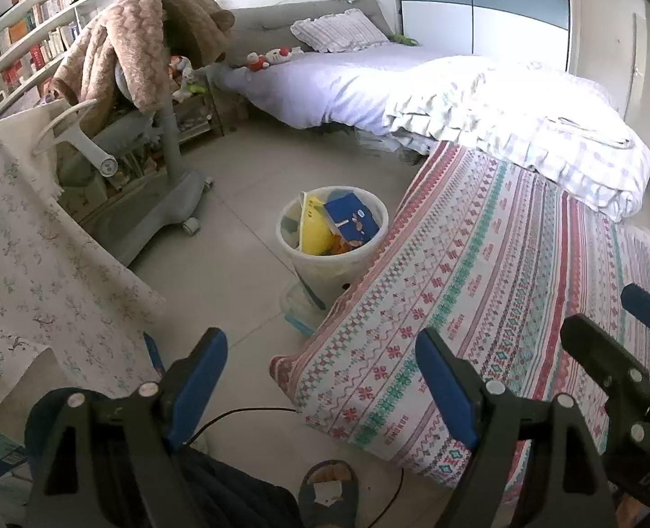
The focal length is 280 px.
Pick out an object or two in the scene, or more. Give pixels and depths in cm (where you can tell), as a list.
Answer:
- blue packet (353, 221): 46.4 cm
- yellow wrapper (314, 233): 45.2 cm
- patterned mattress (491, 282): 32.4 cm
- white trash bin (332, 264): 39.5 cm
- floral-clothed table (29, 264)
- grey rolling chair (151, 187): 101.0 cm

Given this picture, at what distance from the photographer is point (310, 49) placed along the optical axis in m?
1.37

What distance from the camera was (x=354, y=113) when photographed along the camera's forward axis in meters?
0.84

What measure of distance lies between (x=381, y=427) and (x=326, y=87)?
1039mm

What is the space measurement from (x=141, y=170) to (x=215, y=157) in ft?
1.64

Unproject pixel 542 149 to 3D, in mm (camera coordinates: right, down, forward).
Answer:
(439, -227, 395)

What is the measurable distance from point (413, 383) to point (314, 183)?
91.3 centimetres

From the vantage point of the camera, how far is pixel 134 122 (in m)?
0.62

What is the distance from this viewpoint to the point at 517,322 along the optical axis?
282 mm

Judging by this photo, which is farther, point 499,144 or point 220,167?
point 220,167

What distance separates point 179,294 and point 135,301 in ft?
0.78

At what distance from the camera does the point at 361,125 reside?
2.794 feet

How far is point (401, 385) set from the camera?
0.26m

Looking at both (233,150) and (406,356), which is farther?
(233,150)

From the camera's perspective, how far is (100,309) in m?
0.43

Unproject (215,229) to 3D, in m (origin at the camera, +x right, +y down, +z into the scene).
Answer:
(-0.389, -0.121, 0.932)

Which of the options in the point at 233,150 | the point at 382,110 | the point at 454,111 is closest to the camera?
the point at 454,111

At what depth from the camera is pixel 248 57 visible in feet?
3.63
